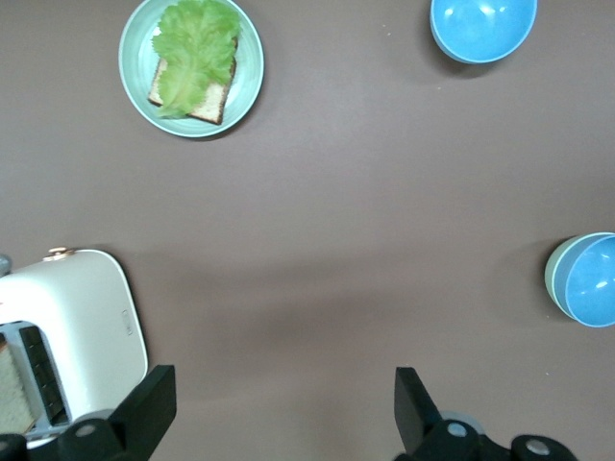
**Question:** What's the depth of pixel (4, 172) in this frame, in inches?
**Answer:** around 22.1 inches

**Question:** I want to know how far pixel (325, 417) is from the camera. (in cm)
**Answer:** around 61.4 centimeters

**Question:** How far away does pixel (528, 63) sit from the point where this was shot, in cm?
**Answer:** around 52.6 centimeters

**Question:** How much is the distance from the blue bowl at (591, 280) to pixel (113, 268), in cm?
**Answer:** around 72.1 centimeters

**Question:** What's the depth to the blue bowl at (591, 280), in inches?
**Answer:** around 22.1 inches

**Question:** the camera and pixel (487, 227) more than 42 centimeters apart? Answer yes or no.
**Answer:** yes

